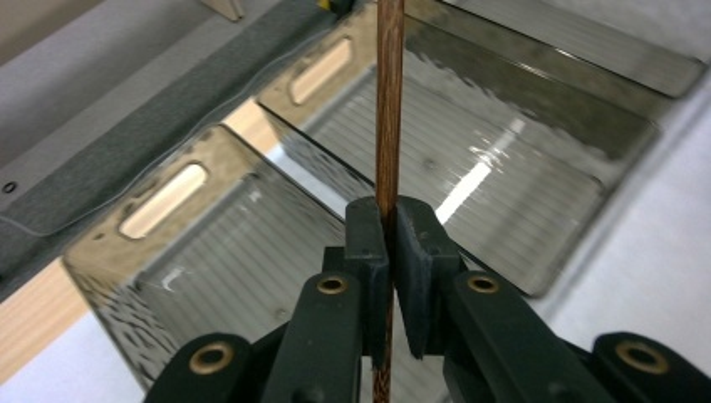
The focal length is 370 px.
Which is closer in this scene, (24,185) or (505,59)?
(505,59)

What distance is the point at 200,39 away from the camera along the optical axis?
5.260 feet

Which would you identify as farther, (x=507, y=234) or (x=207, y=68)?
(x=207, y=68)

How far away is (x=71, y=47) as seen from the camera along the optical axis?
5.652 ft

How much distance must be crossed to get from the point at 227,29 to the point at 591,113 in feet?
5.504

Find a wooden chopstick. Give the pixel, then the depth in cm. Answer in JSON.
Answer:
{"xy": [389, 101], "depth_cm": 8.5}

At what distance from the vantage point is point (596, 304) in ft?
0.862

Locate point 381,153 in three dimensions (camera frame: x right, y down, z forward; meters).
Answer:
(0.006, -0.012, 0.089)

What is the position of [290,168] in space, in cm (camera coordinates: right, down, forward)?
(-6.2, -3.2, 35.3)

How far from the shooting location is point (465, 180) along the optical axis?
323 mm

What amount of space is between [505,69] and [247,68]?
53.92 inches

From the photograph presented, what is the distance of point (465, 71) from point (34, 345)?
454 millimetres

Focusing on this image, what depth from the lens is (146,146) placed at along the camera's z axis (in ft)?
4.418

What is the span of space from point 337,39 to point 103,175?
1.325m

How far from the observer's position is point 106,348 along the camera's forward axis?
30.0 cm

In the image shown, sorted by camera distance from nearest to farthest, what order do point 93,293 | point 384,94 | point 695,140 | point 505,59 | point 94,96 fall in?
point 384,94, point 93,293, point 505,59, point 695,140, point 94,96

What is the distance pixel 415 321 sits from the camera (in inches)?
3.03

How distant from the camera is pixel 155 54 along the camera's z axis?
1.602m
